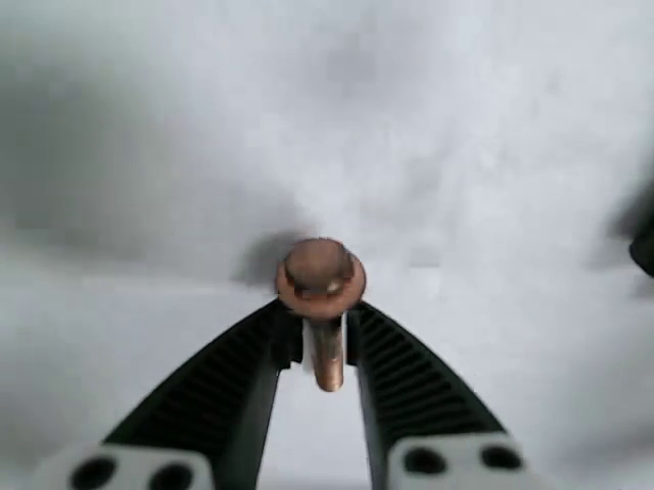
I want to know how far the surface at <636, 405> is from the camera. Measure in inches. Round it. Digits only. 8
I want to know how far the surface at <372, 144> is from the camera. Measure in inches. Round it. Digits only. 4
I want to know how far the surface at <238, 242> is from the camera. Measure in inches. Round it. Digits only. 5
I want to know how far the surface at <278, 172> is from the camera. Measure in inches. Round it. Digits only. 4
